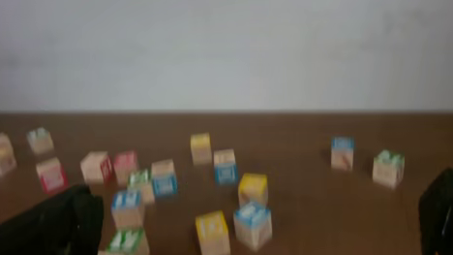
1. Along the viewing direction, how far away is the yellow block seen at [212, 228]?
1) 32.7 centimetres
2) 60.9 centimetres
1
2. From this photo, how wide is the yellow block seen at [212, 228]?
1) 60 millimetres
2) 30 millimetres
2
